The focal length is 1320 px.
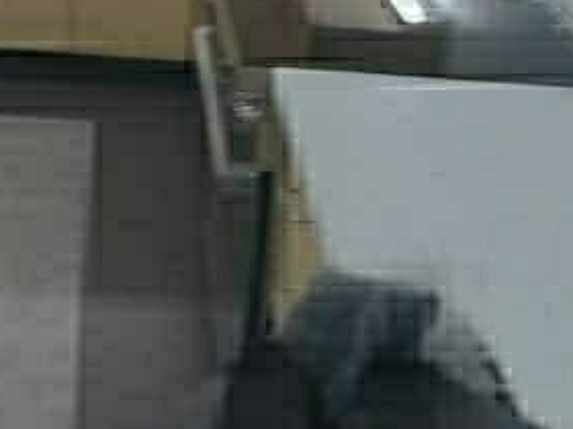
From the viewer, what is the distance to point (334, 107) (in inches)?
65.17

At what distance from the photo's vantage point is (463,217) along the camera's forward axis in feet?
4.509

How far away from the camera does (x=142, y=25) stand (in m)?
3.919

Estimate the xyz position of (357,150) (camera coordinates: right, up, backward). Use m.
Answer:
(0.082, 0.075, -1.531)

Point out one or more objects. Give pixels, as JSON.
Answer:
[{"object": "cloth", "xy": [369, 317]}]

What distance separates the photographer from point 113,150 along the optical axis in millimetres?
3394

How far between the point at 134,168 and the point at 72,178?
0.164 meters

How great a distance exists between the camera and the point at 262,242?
1802 mm

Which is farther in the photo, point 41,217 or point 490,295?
point 41,217

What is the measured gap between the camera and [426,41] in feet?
6.580

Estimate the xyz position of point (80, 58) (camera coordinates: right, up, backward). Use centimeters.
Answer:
(-61.1, 46.7, -398.6)

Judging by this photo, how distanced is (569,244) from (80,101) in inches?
99.60

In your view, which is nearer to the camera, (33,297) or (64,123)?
(33,297)

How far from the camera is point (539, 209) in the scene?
139.4 cm

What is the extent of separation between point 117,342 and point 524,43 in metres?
1.003

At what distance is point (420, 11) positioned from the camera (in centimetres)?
212.1

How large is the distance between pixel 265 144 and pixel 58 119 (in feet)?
5.856
